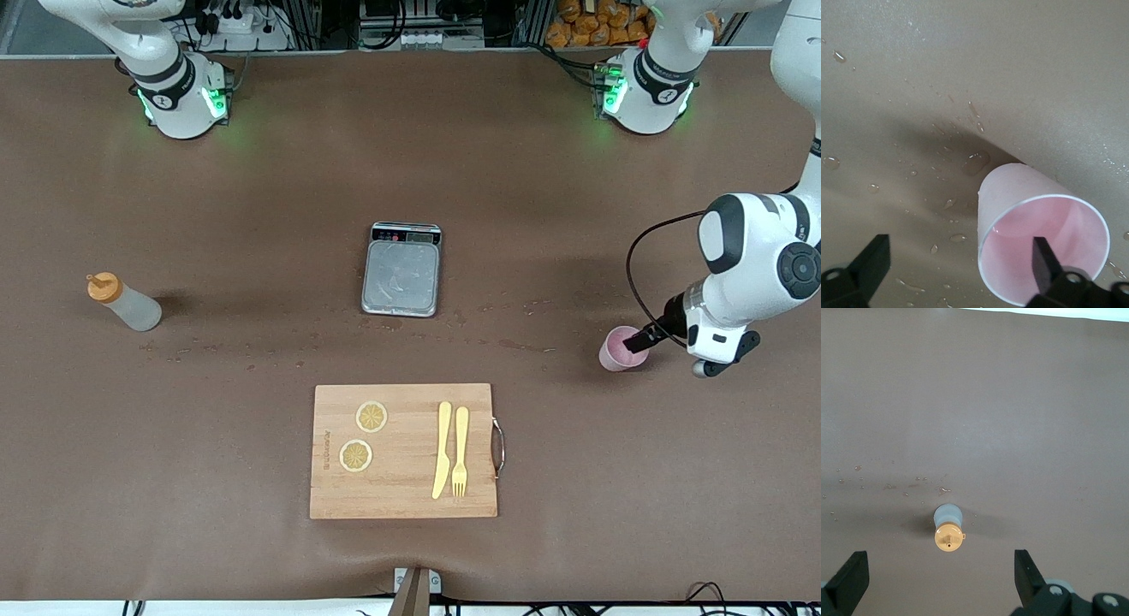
tcp to the bottle near (949,529) along the approach axis, how far
Tell me briefly. 29.3 cm from the fingertips.
